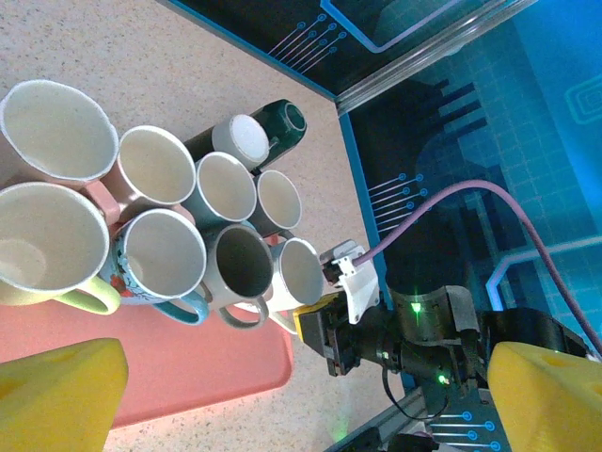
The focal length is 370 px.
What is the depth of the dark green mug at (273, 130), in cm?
54.4
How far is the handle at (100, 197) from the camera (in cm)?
29.4
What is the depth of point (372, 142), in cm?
94.4
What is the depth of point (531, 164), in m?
0.71
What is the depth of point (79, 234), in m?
0.29
